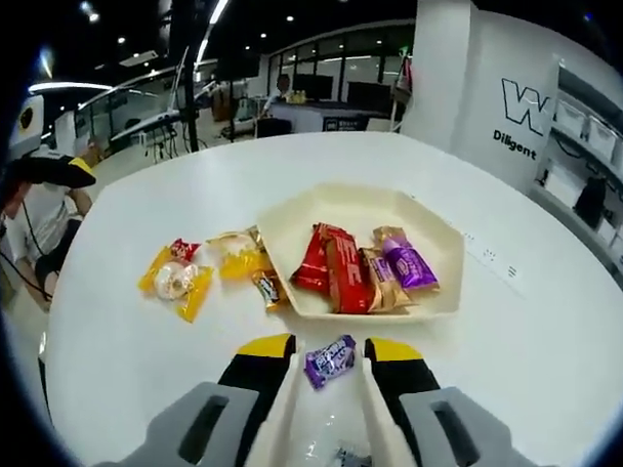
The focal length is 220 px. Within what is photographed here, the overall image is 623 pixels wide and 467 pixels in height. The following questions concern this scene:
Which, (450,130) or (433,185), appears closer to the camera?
(433,185)

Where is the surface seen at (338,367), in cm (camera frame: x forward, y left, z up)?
(12.5, -1.7, -9.0)

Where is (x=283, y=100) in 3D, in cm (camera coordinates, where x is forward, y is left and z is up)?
(250.3, 40.7, 178.1)

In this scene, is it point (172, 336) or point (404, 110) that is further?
point (404, 110)

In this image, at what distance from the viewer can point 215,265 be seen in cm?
20.3

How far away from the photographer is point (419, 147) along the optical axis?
0.72m

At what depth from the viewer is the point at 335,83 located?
3544 millimetres

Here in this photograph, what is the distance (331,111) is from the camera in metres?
1.92

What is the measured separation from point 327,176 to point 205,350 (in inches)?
13.40

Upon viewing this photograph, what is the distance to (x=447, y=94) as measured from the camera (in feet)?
5.19

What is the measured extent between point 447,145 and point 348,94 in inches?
83.10

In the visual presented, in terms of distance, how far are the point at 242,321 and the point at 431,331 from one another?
0.16 m

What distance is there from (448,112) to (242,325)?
2506 mm

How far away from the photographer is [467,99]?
150.6cm

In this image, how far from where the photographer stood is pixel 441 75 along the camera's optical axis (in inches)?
59.73

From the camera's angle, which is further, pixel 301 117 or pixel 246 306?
pixel 301 117

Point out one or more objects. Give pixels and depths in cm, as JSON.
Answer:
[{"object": "container", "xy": [439, 290], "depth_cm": 16.8}, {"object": "pale round snack", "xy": [175, 281], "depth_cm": 16.3}, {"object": "red wrapper", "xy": [182, 250], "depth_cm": 19.9}, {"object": "yellow packet", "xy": [239, 258], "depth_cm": 18.8}, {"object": "small purple-wrapped candy", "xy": [329, 359], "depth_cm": 12.6}, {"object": "purple-wrapped sweet", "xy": [406, 263], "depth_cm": 18.3}]

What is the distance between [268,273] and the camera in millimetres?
186
